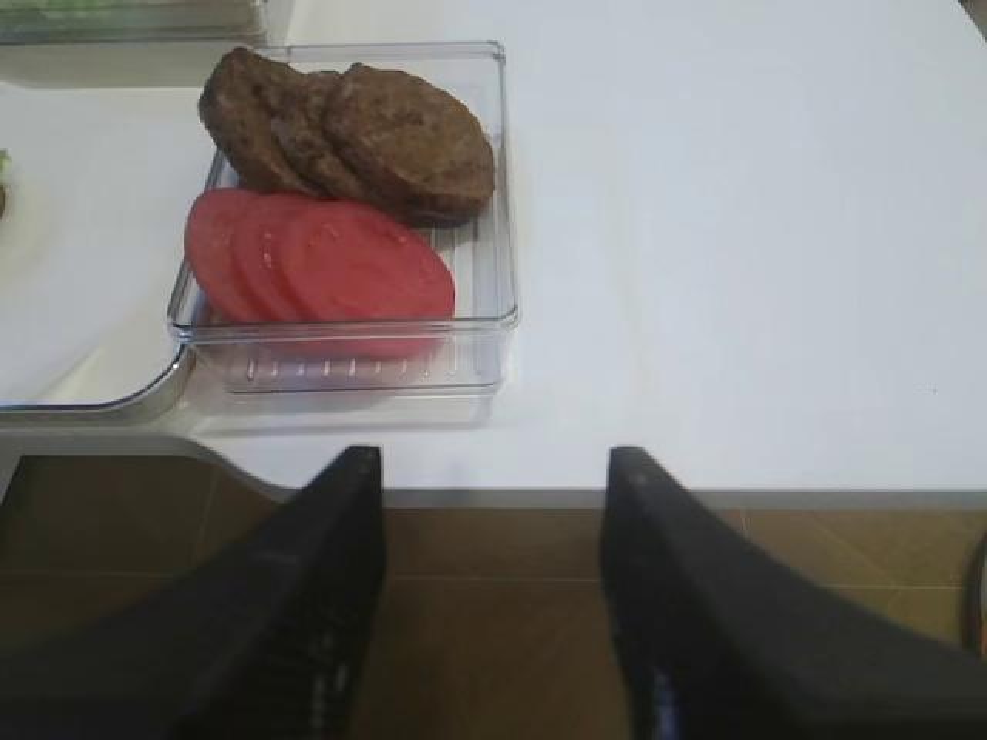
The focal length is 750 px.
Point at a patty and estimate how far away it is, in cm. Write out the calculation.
Pixel: (417, 145)
Endpoints: (337, 85), (487, 200)
Apparent span = sqrt((487 - 337)^2 + (200 - 85)^2) = 189 px
Real span: about 8.8 cm
Distance from the camera = focal length * real span / apparent span = 750 * 8.8 / 189 = 34.9 cm
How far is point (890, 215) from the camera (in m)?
0.392
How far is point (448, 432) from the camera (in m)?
0.313
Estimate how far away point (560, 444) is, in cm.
31.0
